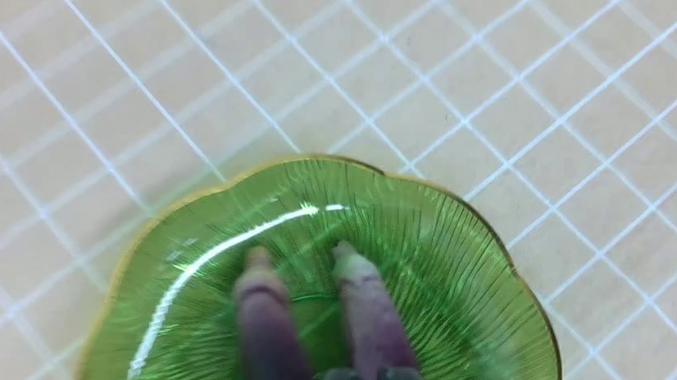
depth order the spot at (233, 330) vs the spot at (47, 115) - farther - the spot at (47, 115)
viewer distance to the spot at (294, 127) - 469 mm
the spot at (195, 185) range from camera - 453 mm
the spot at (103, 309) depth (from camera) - 390 mm
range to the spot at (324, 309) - 419 mm
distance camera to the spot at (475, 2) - 506 mm
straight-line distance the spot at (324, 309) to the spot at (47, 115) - 212 mm
